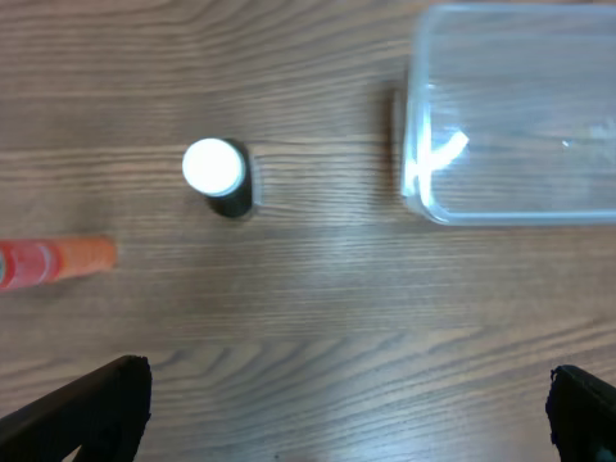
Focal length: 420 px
In the actual world, the spot at pixel (535, 297) is how far from the spot at pixel (306, 64)? Give it in centimetres. Just the number.
27.3

Could you estimate how far the spot at pixel (306, 64) is from the camera? Give it in centimetres. Just the number.
33.8

Camera distance of the spot at pixel (442, 75)? Give it in centimetres. Just the number.
33.8

Give the 3D distance separating the spot at pixel (379, 108) and the spot at pixel (250, 114). Give it in centimetres. Just the number.
10.4

